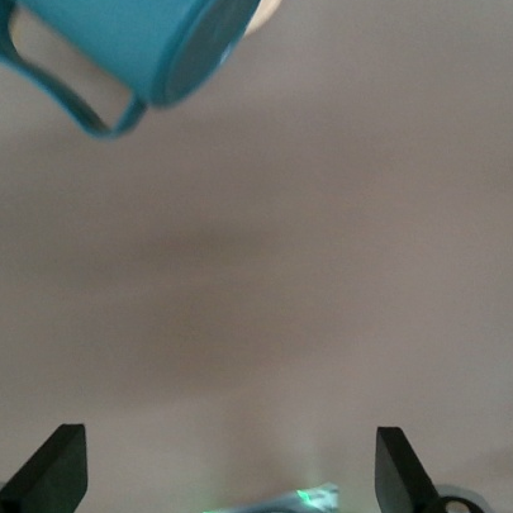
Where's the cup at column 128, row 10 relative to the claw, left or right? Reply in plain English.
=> Compared with the jaws, the cup at column 128, row 10 is off to the left.
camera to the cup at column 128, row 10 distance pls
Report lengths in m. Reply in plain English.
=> The distance from the camera to the cup at column 128, row 10 is 0.187 m.
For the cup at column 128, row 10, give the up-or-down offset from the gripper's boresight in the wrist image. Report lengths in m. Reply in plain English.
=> In the wrist camera image, the vertical offset of the cup at column 128, row 10 from the gripper's pointing line is 0.151 m up.
